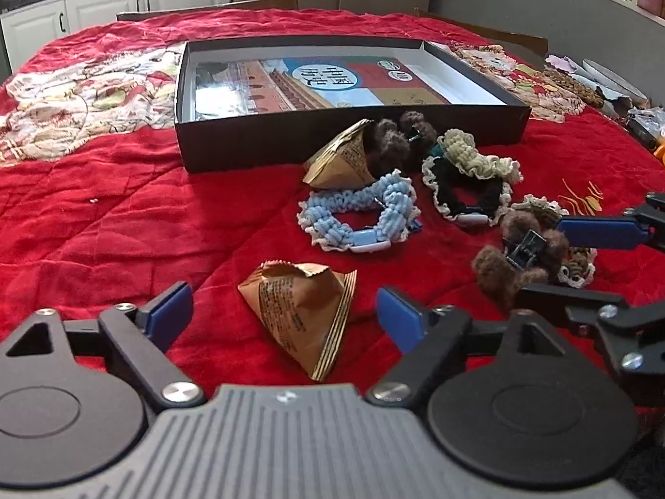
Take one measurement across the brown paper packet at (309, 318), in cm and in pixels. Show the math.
Real size ≈ 4.5 cm
Opposite edges: (247, 302), (344, 328)
Size in the image = √((344 − 247)² + (328 − 302)²) = 100 px
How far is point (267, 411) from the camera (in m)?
0.055
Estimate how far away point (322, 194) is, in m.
0.220
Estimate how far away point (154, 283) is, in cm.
17.7
